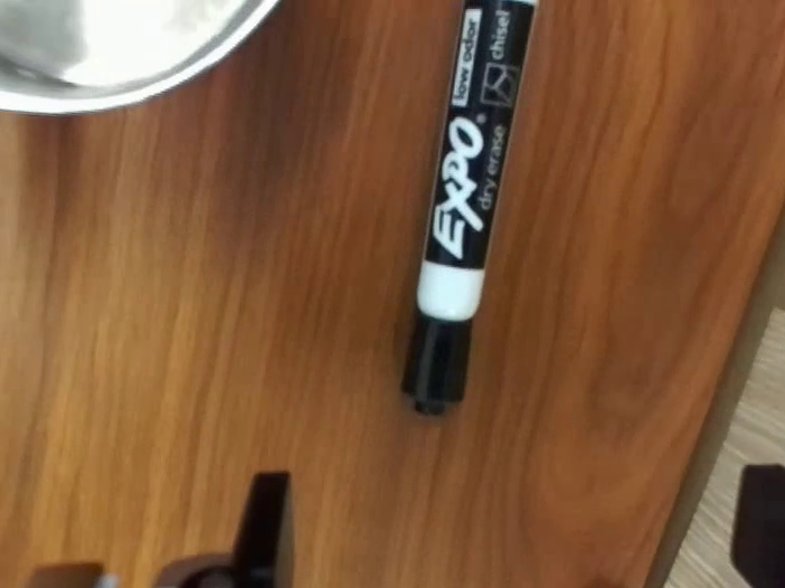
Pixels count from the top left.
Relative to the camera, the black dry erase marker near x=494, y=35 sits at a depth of 7 inches.
